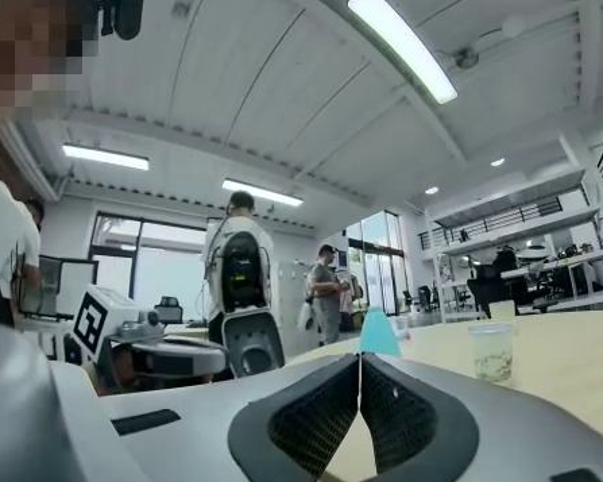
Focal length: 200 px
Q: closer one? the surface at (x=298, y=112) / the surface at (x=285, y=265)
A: That would be the surface at (x=298, y=112).
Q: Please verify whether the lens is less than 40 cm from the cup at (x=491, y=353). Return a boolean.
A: true
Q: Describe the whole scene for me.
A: A wide-angle view from a gripper, with its two dark textured fingers at the bottom, facing a pale tabletop that holds a teal cone-like object and a clear cup with speckles on it. Behind it, several people stand around a room, one of them with a black pack on their back, near equipment carrying a black-and-white square marker. There are also large windows, shelving and desks in the background.
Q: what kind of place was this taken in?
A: Indoor lab or workshop-style office
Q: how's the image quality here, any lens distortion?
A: Wide-angle distortion, slightly soft
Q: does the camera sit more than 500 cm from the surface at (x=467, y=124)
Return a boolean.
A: false
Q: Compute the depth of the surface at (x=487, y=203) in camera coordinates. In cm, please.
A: I'd say 163 cm.
